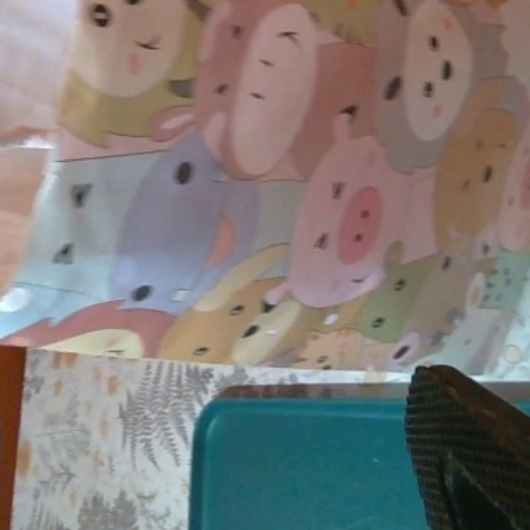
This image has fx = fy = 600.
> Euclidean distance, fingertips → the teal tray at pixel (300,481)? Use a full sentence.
Measured at the fingertips, my distance to the teal tray at pixel (300,481) is 338mm.
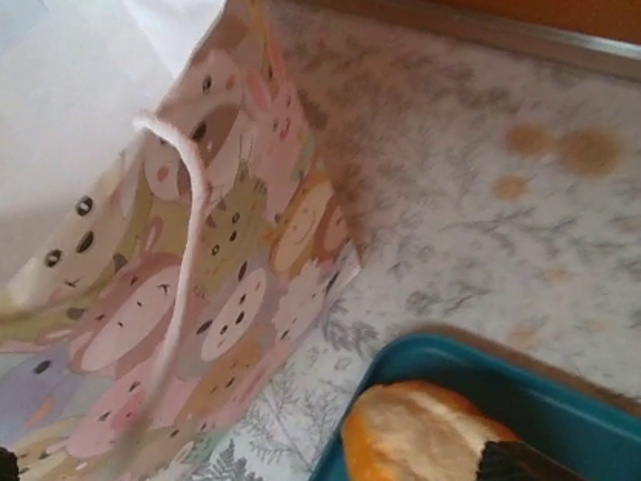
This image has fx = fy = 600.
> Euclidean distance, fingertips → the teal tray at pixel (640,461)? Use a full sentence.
Measured at the fingertips, my distance to the teal tray at pixel (640,461) is 318mm.
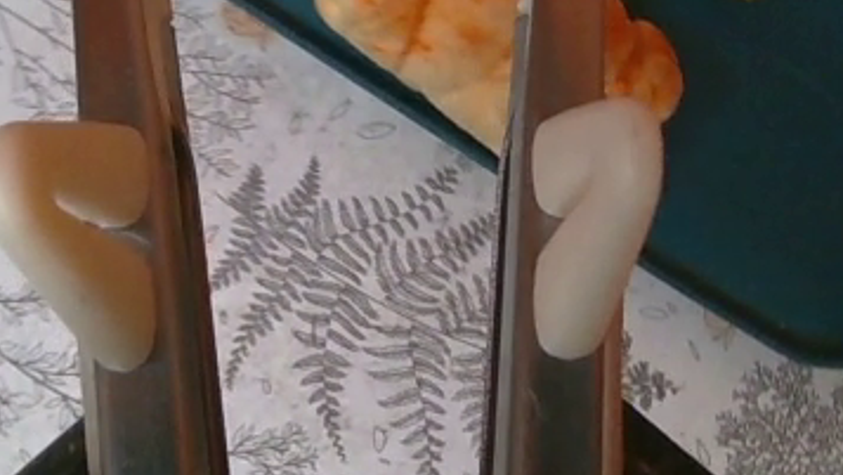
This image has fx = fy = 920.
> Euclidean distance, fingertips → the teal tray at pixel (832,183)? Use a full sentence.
Measured at the fingertips, my distance to the teal tray at pixel (832,183) is 262mm.
